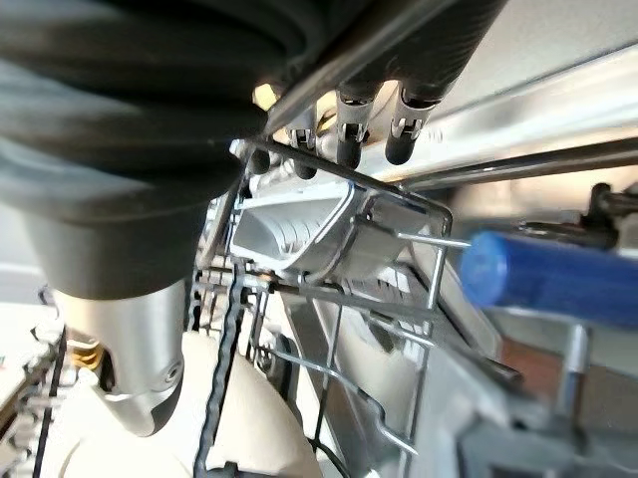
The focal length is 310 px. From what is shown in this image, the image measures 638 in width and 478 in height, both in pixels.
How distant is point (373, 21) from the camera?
6.4 cm

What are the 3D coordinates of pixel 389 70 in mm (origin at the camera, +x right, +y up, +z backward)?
(26, 57, -98)

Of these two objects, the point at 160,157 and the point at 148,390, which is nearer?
the point at 160,157

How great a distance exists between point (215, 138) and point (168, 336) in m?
0.074

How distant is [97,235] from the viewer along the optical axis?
6.9 centimetres

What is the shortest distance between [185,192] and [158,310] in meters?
0.047

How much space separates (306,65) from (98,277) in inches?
2.88

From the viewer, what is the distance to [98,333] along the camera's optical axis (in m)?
0.092

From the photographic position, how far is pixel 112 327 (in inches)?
3.62

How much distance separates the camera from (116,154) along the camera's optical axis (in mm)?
57

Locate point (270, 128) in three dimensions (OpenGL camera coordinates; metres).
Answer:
(-0.014, 0.054, -0.135)

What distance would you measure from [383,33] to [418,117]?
8.8 cm

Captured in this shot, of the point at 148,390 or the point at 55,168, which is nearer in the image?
the point at 55,168

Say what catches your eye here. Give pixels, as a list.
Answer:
- blue cylinder (548, 280)

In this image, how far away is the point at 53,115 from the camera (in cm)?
5.0

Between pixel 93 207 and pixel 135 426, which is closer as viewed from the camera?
pixel 93 207

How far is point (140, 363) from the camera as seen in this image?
107 millimetres

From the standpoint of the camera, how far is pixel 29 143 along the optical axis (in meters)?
0.053
